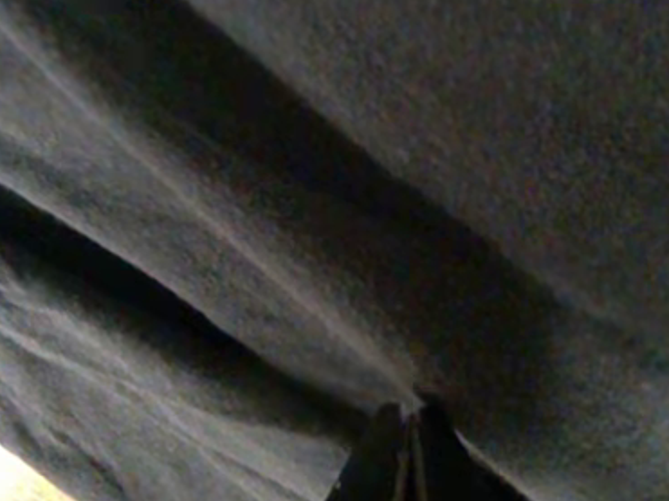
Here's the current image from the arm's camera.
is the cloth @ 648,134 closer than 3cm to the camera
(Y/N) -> N
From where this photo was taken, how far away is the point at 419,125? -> roughly 7.8cm
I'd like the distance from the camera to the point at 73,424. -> roughly 16.7cm
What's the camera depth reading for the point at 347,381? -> roughly 10.9cm
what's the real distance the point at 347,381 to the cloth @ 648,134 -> roughly 6.8cm
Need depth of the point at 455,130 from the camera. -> roughly 7.6cm
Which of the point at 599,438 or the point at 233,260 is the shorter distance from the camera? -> the point at 599,438
